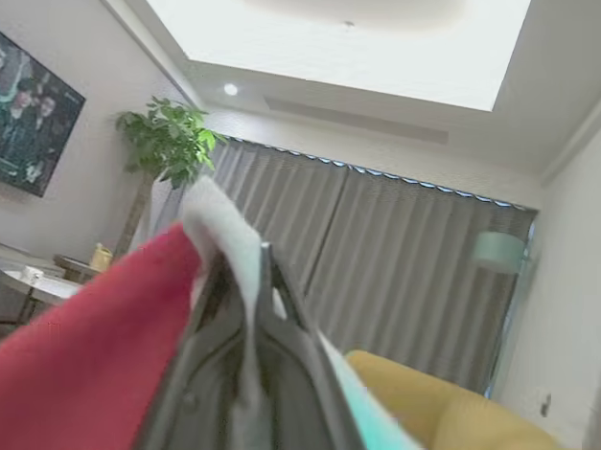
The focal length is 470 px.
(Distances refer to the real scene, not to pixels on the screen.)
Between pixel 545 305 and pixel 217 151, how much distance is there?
118.08 inches

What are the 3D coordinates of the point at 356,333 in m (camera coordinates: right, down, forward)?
(0.428, 0.859, 3.820)

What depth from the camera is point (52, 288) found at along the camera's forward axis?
7.041 ft

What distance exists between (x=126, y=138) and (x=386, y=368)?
250.6 centimetres

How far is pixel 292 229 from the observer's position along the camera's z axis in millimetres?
4138

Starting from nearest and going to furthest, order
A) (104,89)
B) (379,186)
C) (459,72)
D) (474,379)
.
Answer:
(459,72) → (104,89) → (474,379) → (379,186)

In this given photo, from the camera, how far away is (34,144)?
271.5 cm

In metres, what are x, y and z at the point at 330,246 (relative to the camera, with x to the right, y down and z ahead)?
(0.240, 0.182, 4.035)

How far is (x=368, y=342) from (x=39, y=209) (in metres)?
2.600

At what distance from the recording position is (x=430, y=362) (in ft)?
12.010

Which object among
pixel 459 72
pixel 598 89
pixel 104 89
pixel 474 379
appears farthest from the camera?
pixel 474 379

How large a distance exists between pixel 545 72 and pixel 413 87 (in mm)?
814

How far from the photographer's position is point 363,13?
8.669ft

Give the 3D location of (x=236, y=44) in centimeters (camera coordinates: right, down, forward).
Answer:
(-47.3, -132.8, 343.0)

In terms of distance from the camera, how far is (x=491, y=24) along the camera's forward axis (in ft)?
7.889

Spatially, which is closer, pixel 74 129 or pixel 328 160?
pixel 74 129

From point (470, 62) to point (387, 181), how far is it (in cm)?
145.8

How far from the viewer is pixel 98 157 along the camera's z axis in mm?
3353

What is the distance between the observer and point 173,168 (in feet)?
11.566

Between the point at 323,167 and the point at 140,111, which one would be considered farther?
the point at 323,167

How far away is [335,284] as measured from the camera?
3.950 meters

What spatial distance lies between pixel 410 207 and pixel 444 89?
113.7 centimetres
